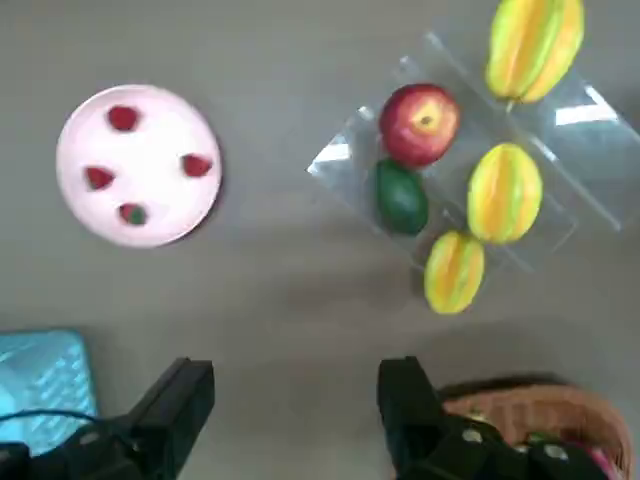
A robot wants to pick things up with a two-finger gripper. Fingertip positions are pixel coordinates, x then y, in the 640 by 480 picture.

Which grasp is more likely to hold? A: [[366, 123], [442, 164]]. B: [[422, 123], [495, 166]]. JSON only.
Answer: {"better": "A", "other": "finger_hits_object"}

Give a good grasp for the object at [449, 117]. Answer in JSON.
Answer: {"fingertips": [[397, 84], [430, 169]]}

